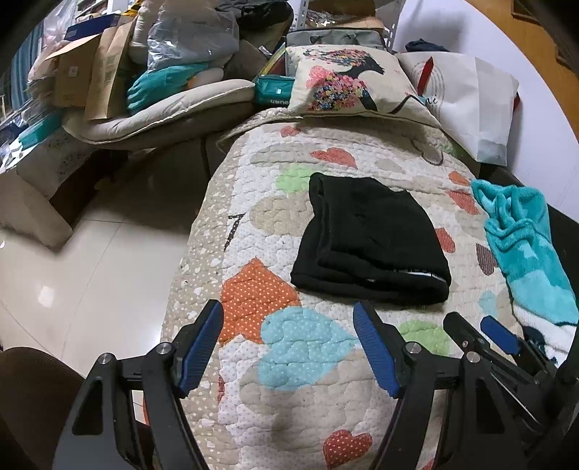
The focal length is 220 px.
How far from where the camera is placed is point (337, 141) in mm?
455

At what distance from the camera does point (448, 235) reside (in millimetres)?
323

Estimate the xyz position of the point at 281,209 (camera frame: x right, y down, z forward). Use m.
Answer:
(-0.010, -0.046, 0.306)

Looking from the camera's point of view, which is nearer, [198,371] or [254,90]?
[198,371]

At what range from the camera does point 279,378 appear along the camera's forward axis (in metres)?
0.171

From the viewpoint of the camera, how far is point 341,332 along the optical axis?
205mm

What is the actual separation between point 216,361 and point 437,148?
0.765 m

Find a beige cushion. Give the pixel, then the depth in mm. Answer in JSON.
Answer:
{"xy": [162, 109], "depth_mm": 409}

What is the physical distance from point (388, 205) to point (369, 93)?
0.324 meters

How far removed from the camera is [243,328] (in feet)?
0.659

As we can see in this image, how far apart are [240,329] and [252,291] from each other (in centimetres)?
4.3

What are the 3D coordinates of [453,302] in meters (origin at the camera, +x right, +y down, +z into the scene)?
(0.229, 0.082, 0.239)

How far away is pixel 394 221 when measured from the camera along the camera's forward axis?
0.245 m

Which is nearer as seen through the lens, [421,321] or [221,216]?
[421,321]

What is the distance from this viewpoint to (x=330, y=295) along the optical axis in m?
0.229

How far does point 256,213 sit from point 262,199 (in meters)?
0.030

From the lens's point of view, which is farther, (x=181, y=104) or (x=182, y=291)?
(x=181, y=104)

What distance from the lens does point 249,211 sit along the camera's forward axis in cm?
30.5
